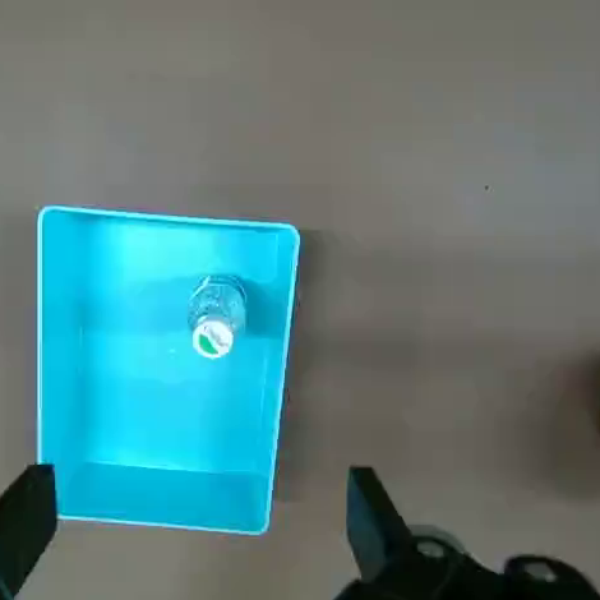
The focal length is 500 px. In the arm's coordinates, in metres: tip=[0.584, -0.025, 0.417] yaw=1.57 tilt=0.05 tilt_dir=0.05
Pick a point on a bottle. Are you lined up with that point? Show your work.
Bottle: at (218, 299)
Spot straight below the gripper: (224, 324)
Error right in the image ~ -0.007 m
Error up in the image ~ 0.011 m
Image right, in the arm's axes = (cos(yaw), sin(yaw)) = (cos(1.57), sin(1.57)) = (0.001, 1.000)
Image up, in the arm's axes = (-sin(yaw), cos(yaw)) = (-1.000, 0.001)
Move = error right * image right + error up * image up = -0.007 * (0.001, 1.000) + 0.011 * (-1.000, 0.001) = (-0.011, -0.007) m
New position = tip + move = (0.584, -0.025) + (-0.011, -0.007) = (0.573, -0.032) m
Distance to move = sqrt((-0.011)**2 + (-0.007)**2) = 0.013 m
Lined up (within 0.02 m)? 0.013 < 0.02, so yes
